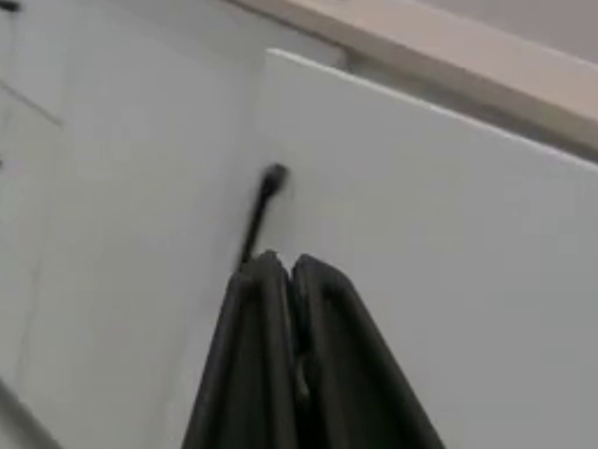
What distance separates pixel <57, 138> from the camera, in millimeters? Tell me briefly. Close to 1049 mm.
How far is pixel <524, 398> from where the picture was taken, in millimeters? Tell me briefly. About 582 mm.
Tell me how far into the scene pixel <557, 184> sits, measured from the camera. Measure in millimeters. Answer in a sentence. I'd estimate 567 mm.
Camera distance of pixel <52, 10>, in millimeters? Answer in a sentence. It's 1035 mm away.
how much behind pixel <582, 110> is pixel <366, 98>
Measure in millimeters. Tell me briefly. 91 mm behind.
How far away from the viewer does pixel <180, 252> sit, in millimeters? Tell me briefly. About 860 mm from the camera.
